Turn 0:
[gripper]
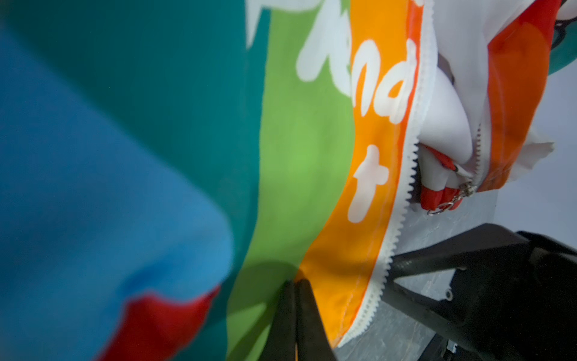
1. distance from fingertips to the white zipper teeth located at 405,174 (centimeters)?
Approx. 7.6 cm.
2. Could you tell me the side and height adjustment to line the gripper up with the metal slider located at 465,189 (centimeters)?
14.1 cm right; 0.8 cm up.
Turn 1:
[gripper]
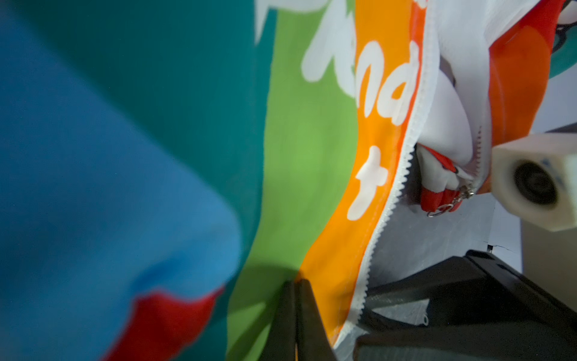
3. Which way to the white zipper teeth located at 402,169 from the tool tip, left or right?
Right.
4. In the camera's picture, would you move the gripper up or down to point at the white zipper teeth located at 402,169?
Up.
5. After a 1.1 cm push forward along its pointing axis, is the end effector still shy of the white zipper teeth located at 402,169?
Yes.
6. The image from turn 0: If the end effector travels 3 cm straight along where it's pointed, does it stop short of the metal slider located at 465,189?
Yes.
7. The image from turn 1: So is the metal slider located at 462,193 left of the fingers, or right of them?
Right.
